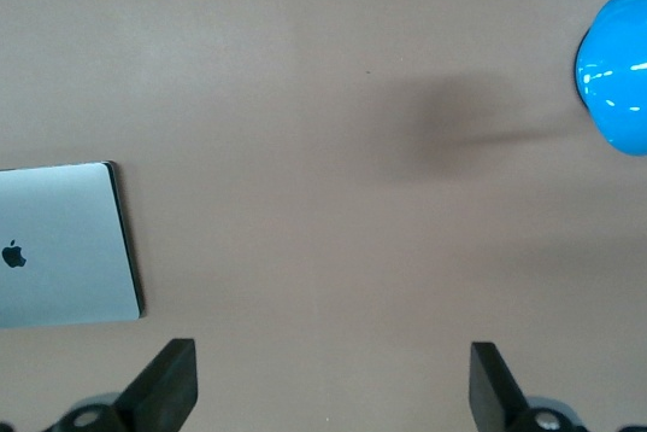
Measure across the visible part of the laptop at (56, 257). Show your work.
True span ~ 21.1 cm
Edge pixels: (51, 167), (61, 324)
Span in the image = sqrt((61 - 51)**2 + (324 - 167)**2) = 157 px
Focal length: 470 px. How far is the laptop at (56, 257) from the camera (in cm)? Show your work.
Depth = focal length * true span / span in the image = 470 * 21.1 / 157 = 63.2 cm
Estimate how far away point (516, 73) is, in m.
0.54
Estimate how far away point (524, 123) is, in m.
0.55
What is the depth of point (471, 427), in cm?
62.6
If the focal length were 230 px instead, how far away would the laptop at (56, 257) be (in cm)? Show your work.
Depth = focal length * true span / span in the image = 230 * 21.1 / 157 = 30.9 cm
